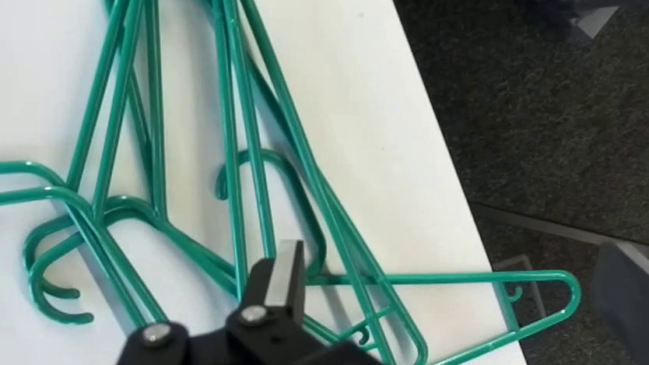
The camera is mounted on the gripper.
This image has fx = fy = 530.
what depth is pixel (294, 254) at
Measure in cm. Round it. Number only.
15
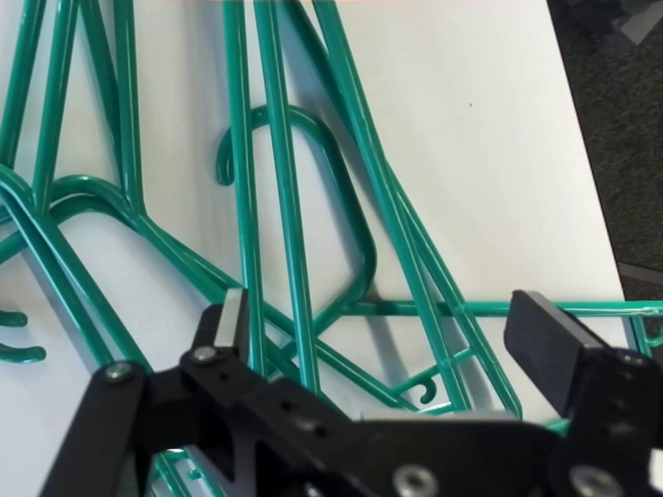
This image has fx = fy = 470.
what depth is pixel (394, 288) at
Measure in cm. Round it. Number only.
26
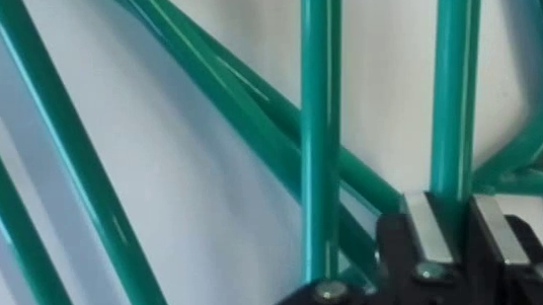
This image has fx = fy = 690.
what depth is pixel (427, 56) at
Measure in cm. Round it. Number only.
18
